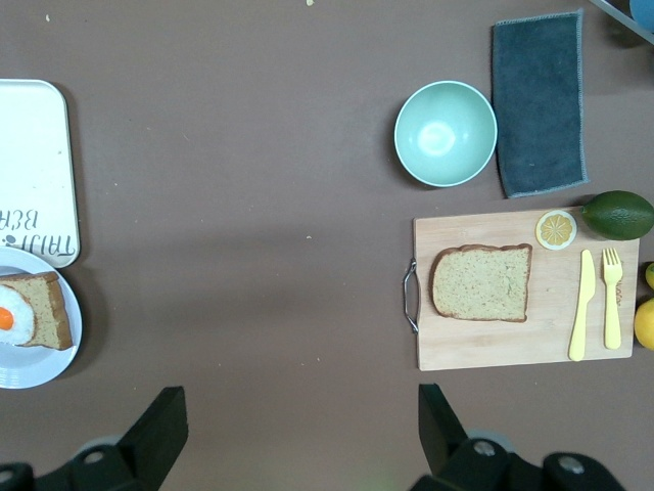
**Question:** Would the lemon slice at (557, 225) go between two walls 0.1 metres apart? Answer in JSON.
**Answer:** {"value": true}

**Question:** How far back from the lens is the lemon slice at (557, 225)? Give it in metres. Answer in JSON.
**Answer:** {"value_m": 0.571}

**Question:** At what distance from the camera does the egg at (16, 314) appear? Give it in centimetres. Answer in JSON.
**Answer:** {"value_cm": 55.8}

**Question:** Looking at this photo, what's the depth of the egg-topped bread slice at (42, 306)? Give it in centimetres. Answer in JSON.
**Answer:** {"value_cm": 54.7}

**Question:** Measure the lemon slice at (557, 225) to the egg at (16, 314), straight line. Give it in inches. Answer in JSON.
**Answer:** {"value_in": 31.0}

